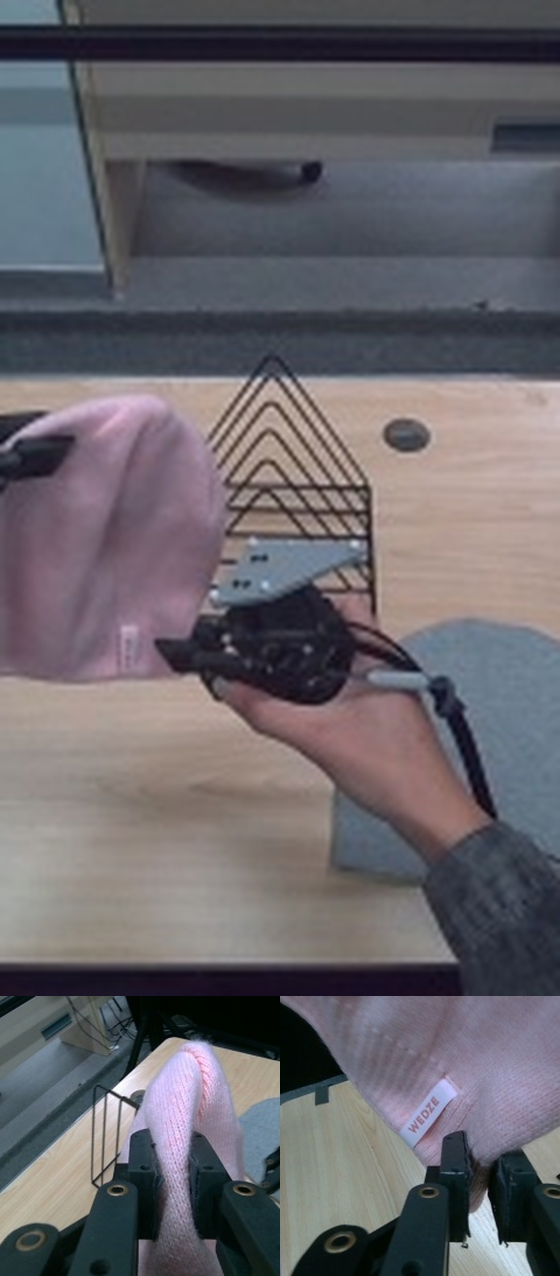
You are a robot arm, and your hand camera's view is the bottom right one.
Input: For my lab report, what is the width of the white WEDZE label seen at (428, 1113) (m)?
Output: I'd say 0.012 m.
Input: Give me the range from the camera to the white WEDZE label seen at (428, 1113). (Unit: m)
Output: I'd estimate 0.143 m.
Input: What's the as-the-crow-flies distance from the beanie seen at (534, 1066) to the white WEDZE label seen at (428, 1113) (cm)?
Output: They're about 6.9 cm apart.
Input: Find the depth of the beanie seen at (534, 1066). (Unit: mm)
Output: Its depth is about 91 mm.
